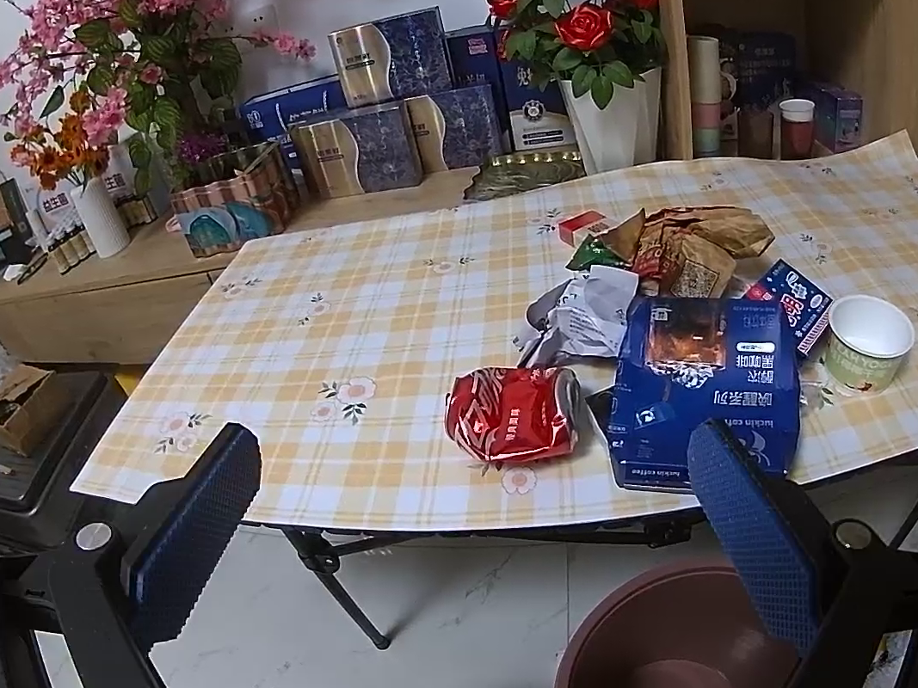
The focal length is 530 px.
(1) Report the depth value at the crushed red can. I need it in meters. No need to be exact.
Solution: 0.39 m
(2) Looking at the picture, what's the actual width of the crushed red can in meters? No need to be exact.
Solution: 0.10 m
(3) How far is the crushed red can at (514, 416) located from the large blue coffee box at (695, 362) in meters? No need to be exact.
Solution: 0.15 m
